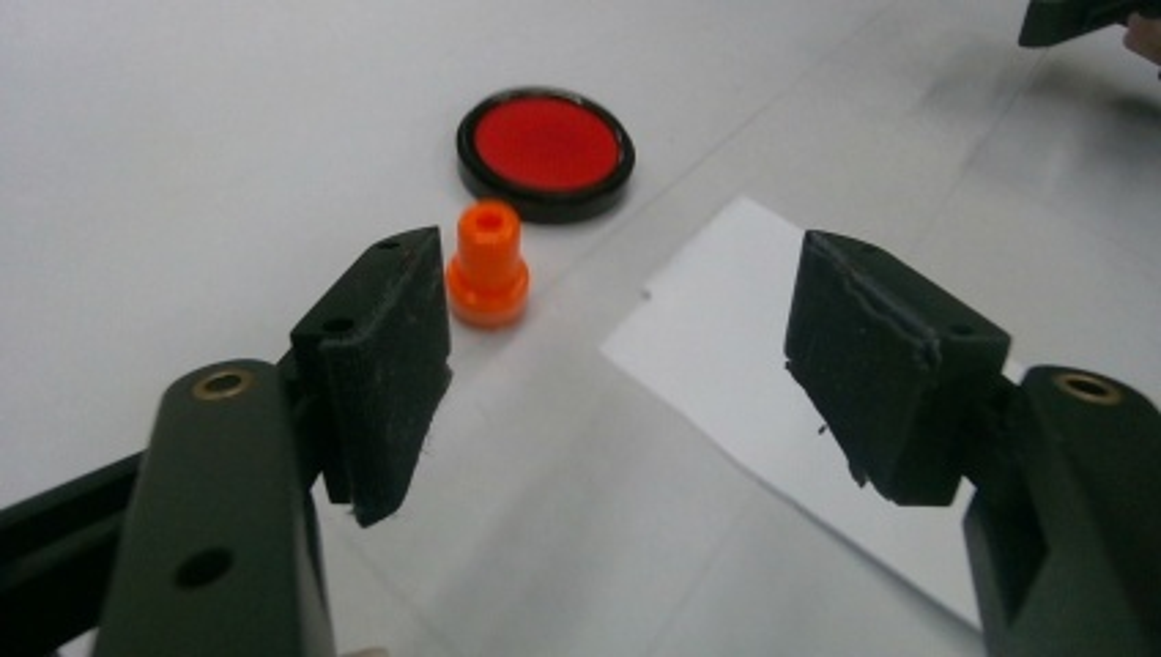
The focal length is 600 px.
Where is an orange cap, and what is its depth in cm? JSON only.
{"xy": [486, 269], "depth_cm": 17.4}
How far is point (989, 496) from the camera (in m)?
0.076
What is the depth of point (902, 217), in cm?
25.4
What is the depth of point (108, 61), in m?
0.235
